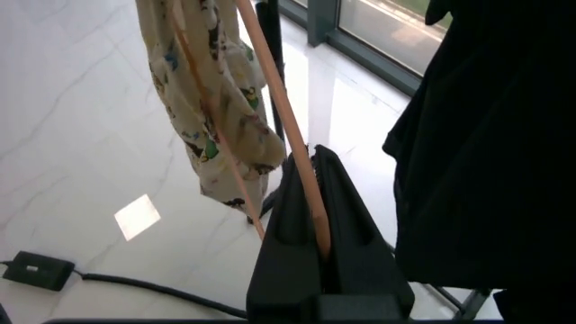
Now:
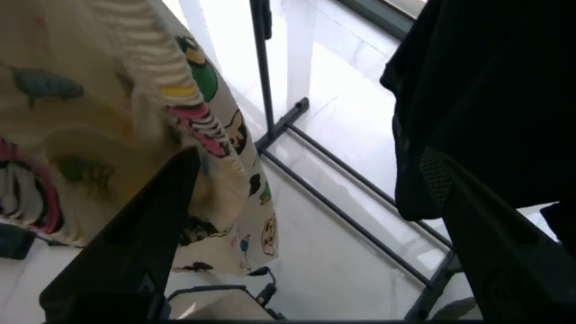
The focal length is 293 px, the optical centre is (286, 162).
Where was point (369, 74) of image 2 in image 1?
[383, 129]
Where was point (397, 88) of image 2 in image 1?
[397, 155]
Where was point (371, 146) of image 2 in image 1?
[383, 199]
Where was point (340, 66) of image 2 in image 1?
[356, 120]
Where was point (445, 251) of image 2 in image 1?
[453, 310]
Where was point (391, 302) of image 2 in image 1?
out of view
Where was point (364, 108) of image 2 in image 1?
[377, 161]
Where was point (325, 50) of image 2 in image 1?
[342, 106]
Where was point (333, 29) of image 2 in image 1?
[350, 86]
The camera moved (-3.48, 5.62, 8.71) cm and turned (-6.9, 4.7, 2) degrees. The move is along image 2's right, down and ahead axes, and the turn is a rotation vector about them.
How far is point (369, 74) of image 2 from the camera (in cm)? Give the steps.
In image 1: (383, 129)
Lens distortion: small
Corrected for the turn = (383, 129) rotated by (6.9, -4.7, -2) degrees = (357, 91)
Parallax in y = 91 - 74 = 17 px
Pixels from centre = 91 - 162 = -71 px
Depth = (focal length * move down - pixels from centre * move ahead) / parallax = (293 * 5.62 - (-71) * 8.71) / 17 = (1646.66 - (-618.41)) / 17 = 2265.07 / 17 = 133.2 cm
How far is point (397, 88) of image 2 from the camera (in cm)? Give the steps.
In image 1: (397, 155)
Lens distortion: small
Corrected for the turn = (397, 155) rotated by (6.9, -4.7, -2) degrees = (370, 117)
Parallax in y = 117 - 88 = 29 px
Pixels from centre = 117 - 162 = -45 px
Depth = (focal length * move down - pixels from centre * move ahead) / parallax = (293 * 5.62 - (-45) * 8.71) / 29 = (1646.66 - (-391.95)) / 29 = 2038.61 / 29 = 70.3 cm
